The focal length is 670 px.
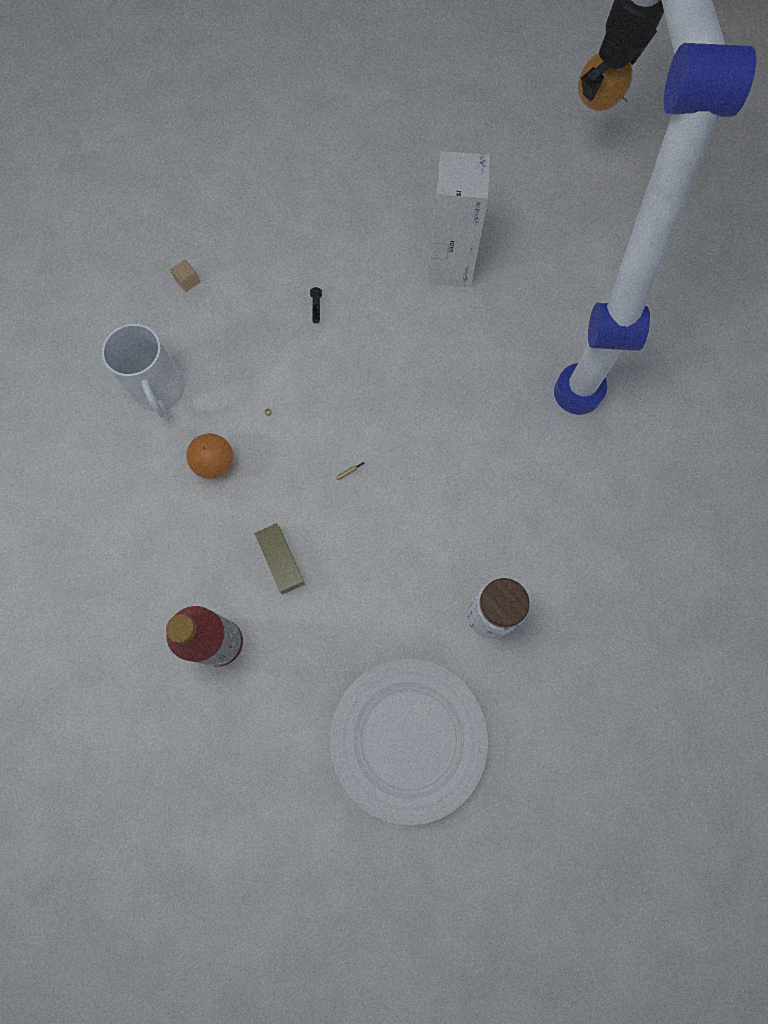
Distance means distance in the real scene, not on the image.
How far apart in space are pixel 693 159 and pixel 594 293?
1.355 ft

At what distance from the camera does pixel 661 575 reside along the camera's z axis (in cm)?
93.6

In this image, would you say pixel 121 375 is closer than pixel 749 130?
Yes

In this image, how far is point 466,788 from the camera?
33.41 inches

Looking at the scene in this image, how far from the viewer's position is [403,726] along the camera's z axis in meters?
0.880

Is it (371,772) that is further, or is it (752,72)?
(371,772)

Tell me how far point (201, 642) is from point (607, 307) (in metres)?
0.622

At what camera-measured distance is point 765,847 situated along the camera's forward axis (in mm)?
841

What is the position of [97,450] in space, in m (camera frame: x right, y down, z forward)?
(-0.423, -0.091, 0.993)

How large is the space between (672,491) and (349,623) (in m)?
0.500

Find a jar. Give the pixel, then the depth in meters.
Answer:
[498,608], 0.796 meters

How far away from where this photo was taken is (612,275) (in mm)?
1068

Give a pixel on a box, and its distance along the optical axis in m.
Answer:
(458,217), 0.915 m

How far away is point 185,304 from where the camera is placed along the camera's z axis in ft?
3.476

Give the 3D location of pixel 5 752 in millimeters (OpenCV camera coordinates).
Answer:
(-494, 314, 878)

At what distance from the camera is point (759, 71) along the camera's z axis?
3.868ft

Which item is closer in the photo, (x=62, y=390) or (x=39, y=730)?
(x=39, y=730)

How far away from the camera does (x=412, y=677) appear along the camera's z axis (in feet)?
2.920

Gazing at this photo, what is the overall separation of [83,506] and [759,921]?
1.036 m
